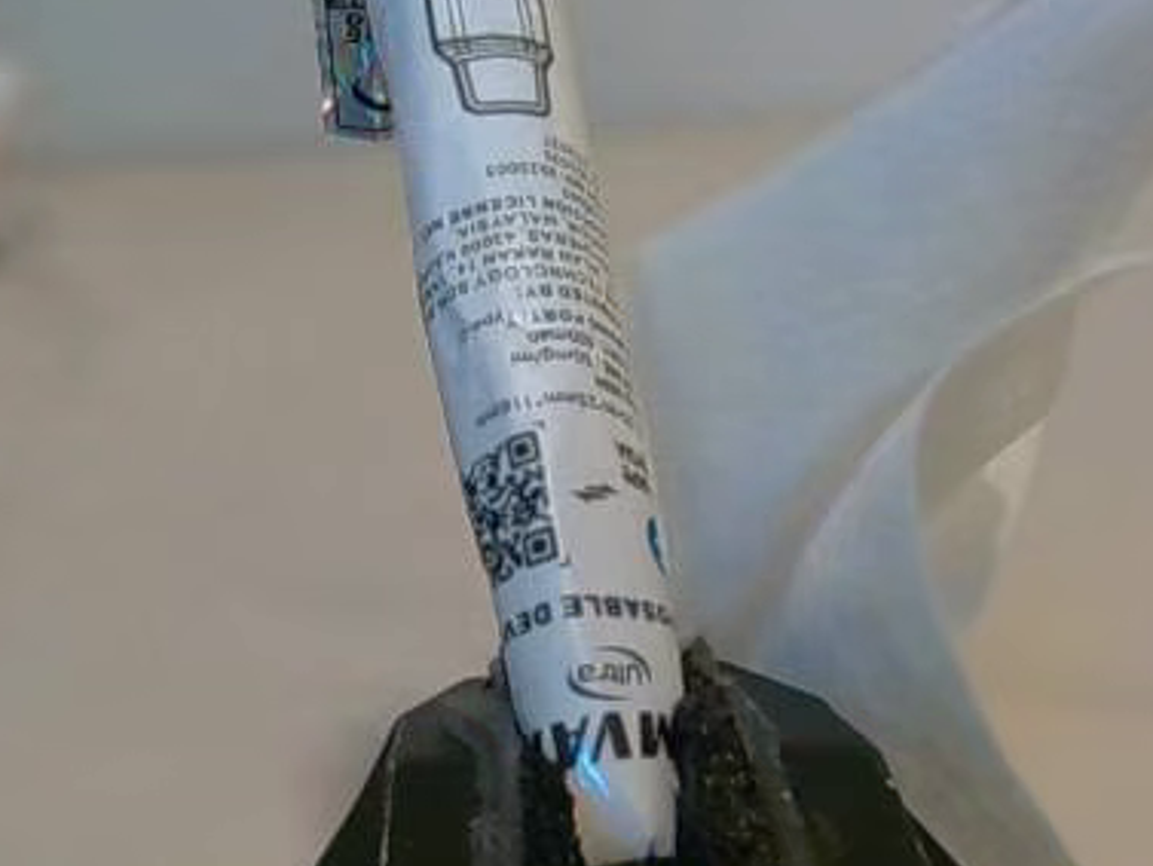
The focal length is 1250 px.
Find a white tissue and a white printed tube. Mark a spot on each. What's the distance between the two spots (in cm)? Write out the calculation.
White tissue: at (851, 328), depth ≈ 11.8 cm
White printed tube: at (512, 246), depth ≈ 10.4 cm
Offset in the image plane ≈ 3.3 cm
Depth offset = 11.8 − 10.4 = 1.4 cm
Total distance = √(offset in the image plane² + depth offset²) = √(3.3² + 1.4²) = 3.6 cm
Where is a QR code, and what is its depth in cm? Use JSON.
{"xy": [506, 481], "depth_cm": 9.6}
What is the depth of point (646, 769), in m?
0.084
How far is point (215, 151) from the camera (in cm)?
89.3
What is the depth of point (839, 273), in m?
0.119
